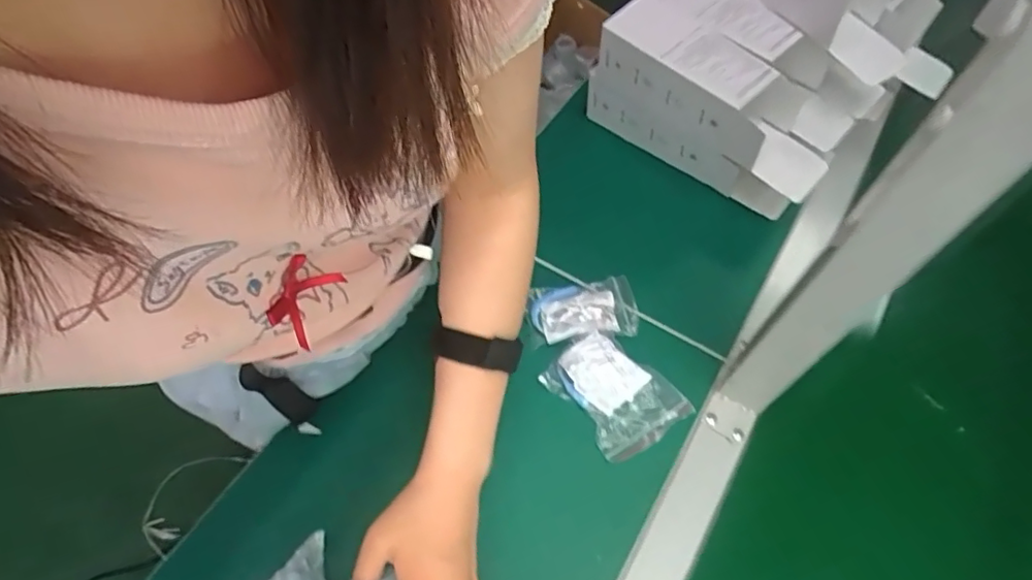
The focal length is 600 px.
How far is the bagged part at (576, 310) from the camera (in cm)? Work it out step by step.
Edges: (526, 317), (635, 305)
Real size ~ 10.3 cm
Size in the image = sqrt((635 - 526)**2 + (317 - 305)**2) = 110 px
Distance = focal length * real size / size in the image = 600 * 10.3 / 110 = 56.2 cm
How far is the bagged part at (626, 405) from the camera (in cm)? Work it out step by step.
Edges: (570, 344), (656, 443)
Real size ~ 11.4 cm
Size in the image = sqrt((656 - 570)**2 + (443 - 344)**2) = 131 px
Distance = focal length * real size / size in the image = 600 * 11.4 / 131 = 52.2 cm
